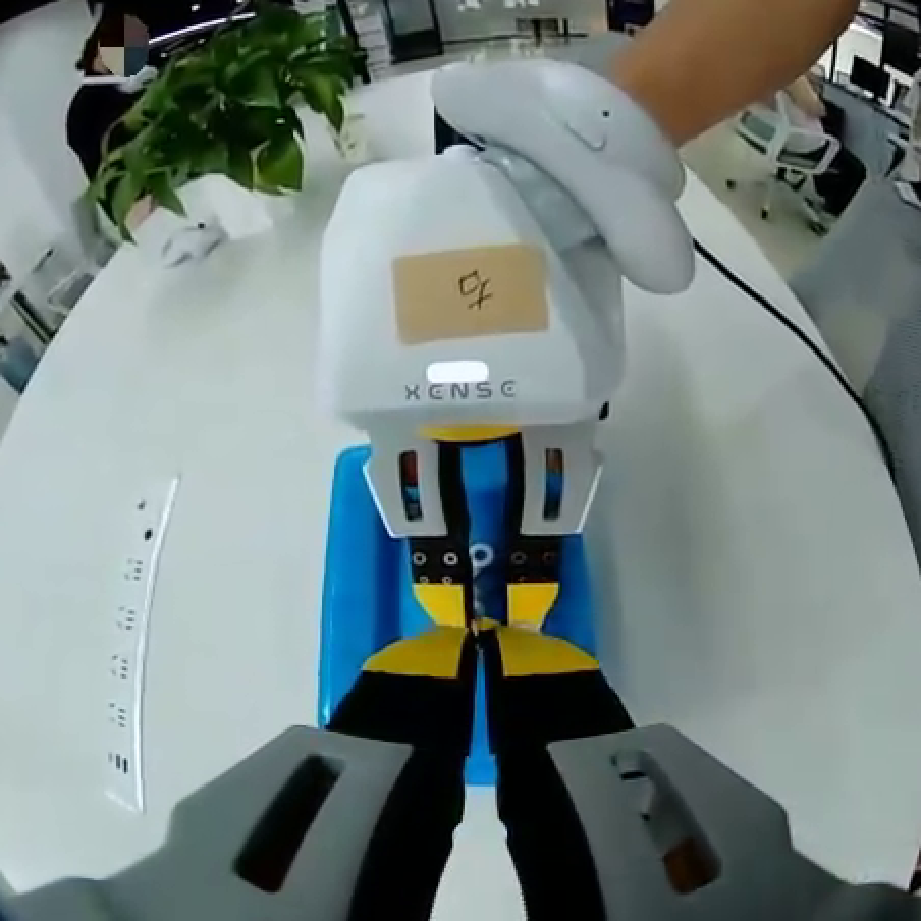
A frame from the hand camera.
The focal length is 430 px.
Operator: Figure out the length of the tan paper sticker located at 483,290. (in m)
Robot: 0.025 metres
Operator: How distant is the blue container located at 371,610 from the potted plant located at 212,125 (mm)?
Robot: 518 millimetres
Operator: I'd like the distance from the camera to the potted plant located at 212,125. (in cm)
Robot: 32.2 centimetres
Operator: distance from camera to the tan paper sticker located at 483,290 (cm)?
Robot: 6.9 centimetres
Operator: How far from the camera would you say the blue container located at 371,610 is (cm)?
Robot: 21.9 centimetres
